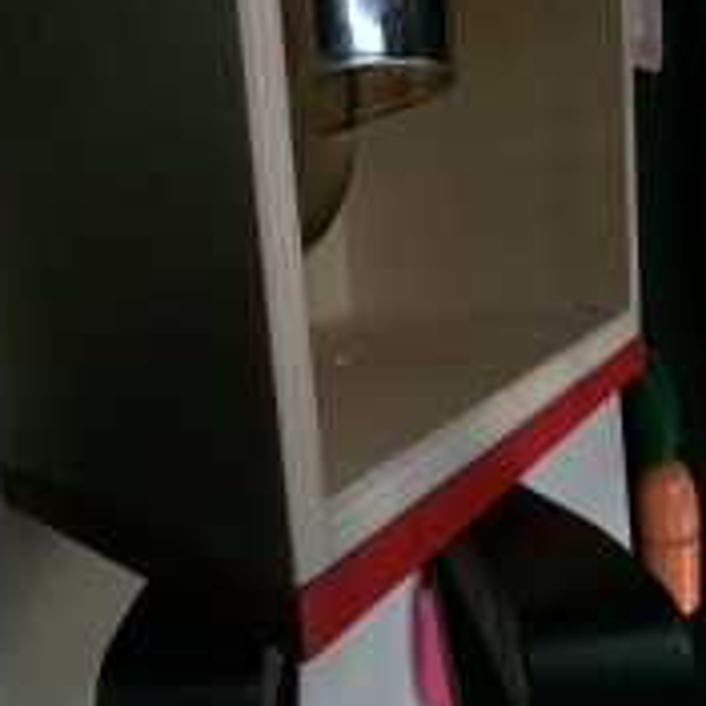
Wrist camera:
### So how far is the surface at <599, 34> from the surface at <210, 150>? Roughly is fine. Don't use digits.
Ten centimetres

### So how far is the surface at <238, 499> from the surface at <491, 407>? Roughly is fine. Don't use digits.
Four centimetres

### So how far is the surface at <419, 435> from the surface at <150, 355>? Roughly is fine. Don't use digits.
Four centimetres

### What is the distance between the camera and the surface at <599, 34>? Roughly is fine. Don't use digits.
Thirteen centimetres

### Please tell me the depth of the surface at <150, 355> as seen from the camera. Roughly is fine. Don't use digits.
Eight centimetres

### Quick one: depth of the surface at <403, 511>? Roughly is fine. Don't use digits.
Eight centimetres

